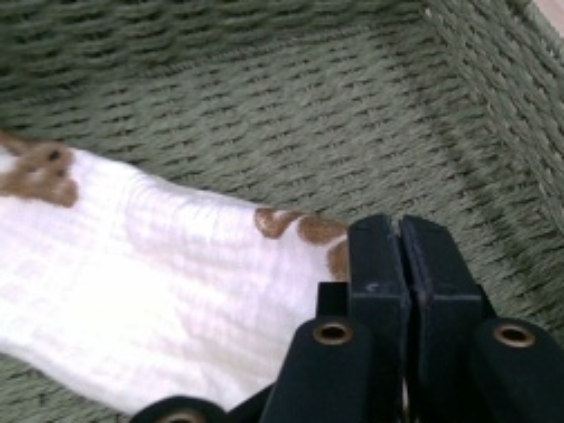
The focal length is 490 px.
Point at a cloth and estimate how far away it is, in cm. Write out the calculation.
Position in the image: (130, 280)
Edge pixels: (50, 378), (115, 161)
Span in the image = √((115 − 50)² + (378 − 161)²) = 227 px
Real span ≈ 8.9 cm
Distance from the camera = focal length × real span / span in the image = 490 × 8.9 / 227 = 19.2 cm
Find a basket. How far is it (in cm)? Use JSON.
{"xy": [352, 86], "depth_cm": 28.1}
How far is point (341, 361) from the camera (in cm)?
6.5
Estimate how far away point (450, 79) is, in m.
0.285
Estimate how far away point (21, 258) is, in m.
0.192
